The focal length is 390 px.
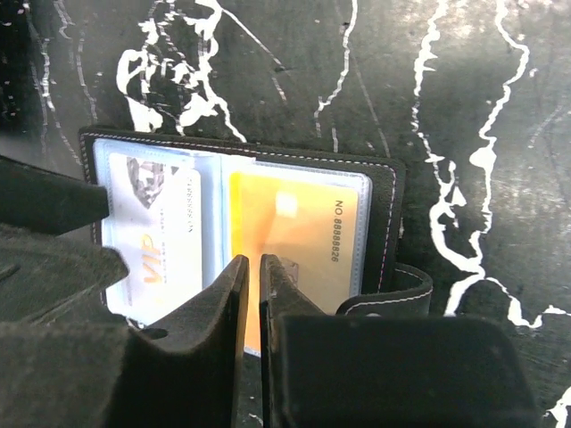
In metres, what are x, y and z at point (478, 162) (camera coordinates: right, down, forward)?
(0.064, -0.017, 0.130)

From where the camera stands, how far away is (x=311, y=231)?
152 millimetres

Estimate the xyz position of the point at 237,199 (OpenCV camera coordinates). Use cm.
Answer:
(-2.0, -0.6, 16.1)

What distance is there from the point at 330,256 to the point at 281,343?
0.11 metres

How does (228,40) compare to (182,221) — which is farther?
(182,221)

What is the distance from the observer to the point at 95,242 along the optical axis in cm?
20.3

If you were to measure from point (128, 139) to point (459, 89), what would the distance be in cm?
13.7

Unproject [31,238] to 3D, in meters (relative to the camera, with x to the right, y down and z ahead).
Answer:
(-0.082, 0.008, 0.121)

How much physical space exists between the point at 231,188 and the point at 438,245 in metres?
0.08

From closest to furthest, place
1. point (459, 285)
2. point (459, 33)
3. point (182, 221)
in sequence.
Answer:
point (459, 33)
point (459, 285)
point (182, 221)

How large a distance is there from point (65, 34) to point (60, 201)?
0.262ft

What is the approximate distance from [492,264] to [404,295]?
0.04 metres

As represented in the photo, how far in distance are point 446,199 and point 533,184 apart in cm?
2.6

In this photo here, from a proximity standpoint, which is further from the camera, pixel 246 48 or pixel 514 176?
pixel 246 48

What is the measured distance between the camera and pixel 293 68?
144 millimetres

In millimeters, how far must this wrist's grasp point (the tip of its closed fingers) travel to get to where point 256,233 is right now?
17

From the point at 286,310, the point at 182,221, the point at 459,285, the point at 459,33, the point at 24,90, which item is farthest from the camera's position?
the point at 24,90

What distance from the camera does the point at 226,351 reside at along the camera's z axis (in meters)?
0.09

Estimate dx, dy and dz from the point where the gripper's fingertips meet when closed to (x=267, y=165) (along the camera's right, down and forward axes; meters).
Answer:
(0.006, -0.038, 0.003)

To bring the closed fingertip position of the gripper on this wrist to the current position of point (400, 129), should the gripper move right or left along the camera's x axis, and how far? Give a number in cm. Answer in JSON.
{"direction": "right", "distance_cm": 5.3}

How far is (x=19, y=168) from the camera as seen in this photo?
16.5 cm

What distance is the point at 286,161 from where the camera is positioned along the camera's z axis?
148 mm

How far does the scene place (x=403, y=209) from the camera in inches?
5.67

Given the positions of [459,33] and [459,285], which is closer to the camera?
[459,33]

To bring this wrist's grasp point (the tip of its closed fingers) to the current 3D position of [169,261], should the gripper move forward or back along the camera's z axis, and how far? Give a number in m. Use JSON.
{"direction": "forward", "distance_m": 0.036}

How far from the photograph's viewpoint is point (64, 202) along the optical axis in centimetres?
17.8

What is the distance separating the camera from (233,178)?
159 millimetres
